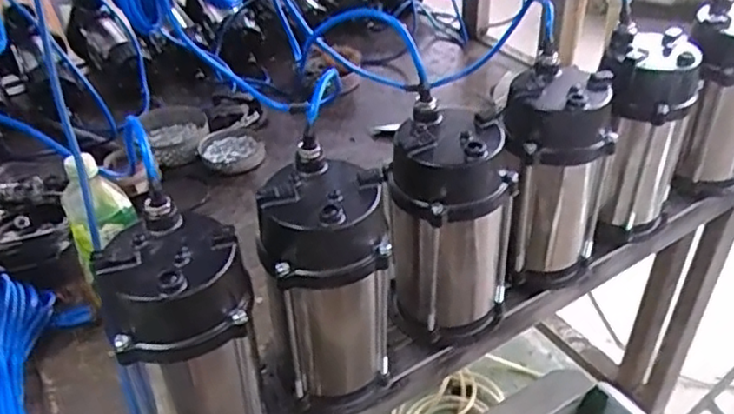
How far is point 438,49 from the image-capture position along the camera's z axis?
1384 millimetres

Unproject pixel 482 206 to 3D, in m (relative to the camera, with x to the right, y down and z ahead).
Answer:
(0.113, 0.000, 0.646)

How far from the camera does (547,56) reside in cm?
72.9

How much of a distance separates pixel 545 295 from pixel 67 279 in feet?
2.00

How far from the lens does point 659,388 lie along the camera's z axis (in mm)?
1296

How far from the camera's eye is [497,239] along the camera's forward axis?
2.305 ft

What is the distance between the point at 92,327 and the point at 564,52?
2.899ft

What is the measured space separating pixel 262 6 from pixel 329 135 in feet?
1.43

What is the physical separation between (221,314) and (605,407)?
0.44 m

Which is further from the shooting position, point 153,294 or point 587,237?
point 587,237

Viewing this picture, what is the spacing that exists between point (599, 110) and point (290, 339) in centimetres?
39.5

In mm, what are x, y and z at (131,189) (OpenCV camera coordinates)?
(-352, -27, 992)

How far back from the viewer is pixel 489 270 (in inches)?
28.60

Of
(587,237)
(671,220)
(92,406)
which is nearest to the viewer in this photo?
(92,406)

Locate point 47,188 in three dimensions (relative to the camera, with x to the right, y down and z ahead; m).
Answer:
(-0.493, -0.029, 1.025)

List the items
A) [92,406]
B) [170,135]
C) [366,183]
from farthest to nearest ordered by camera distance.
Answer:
[170,135]
[92,406]
[366,183]

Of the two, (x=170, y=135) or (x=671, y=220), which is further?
(x=170, y=135)

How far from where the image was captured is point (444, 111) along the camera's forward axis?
67.5cm

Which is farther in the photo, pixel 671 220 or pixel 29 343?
pixel 671 220

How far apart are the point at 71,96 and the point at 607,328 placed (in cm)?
129.7

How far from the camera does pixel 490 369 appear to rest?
1.63 metres

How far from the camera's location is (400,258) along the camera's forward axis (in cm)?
76.0

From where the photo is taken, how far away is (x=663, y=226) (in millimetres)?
892
